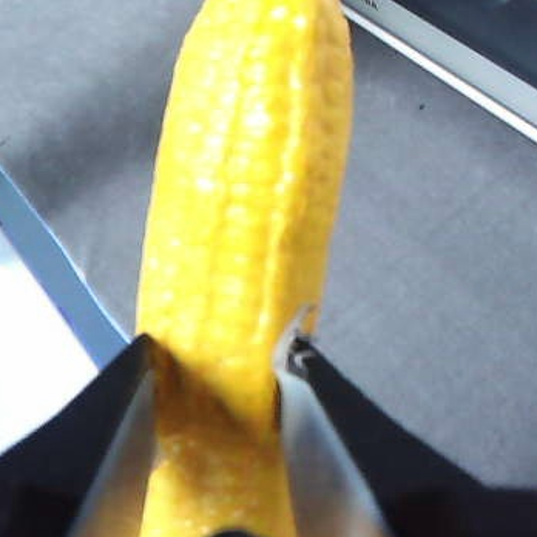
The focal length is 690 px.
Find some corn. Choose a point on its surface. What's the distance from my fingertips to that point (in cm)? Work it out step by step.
Where the fingertips would meet: at (221, 352), depth ≈ 13.4 cm
Corn: at (256, 128), depth ≈ 11.6 cm
Forward = object depth - fingertip depth = 11.6 - 13.4 = -1.8 cm
Right of the fingertips ≈ 0.6 cm
Down from the fingertips ≈ -4.1 cm
Distance = √(forward² + right² + down²) = √((-1.8)² + 0.6² + (-4.1)²) = 4.5 cm
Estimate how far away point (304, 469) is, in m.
0.105
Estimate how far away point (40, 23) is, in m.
0.623
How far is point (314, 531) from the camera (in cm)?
10.1
